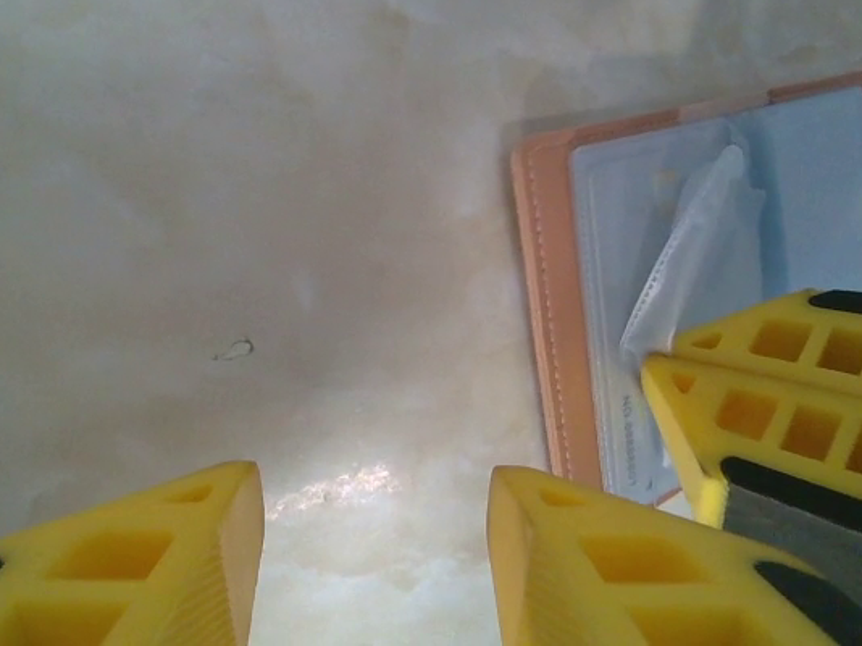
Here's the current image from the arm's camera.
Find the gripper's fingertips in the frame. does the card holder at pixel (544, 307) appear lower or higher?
In the frame, the card holder at pixel (544, 307) appears higher than the gripper's fingertips.
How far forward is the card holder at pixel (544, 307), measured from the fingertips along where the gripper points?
About 64 millimetres along the axis.
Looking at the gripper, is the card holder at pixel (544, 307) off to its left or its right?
The answer is right.
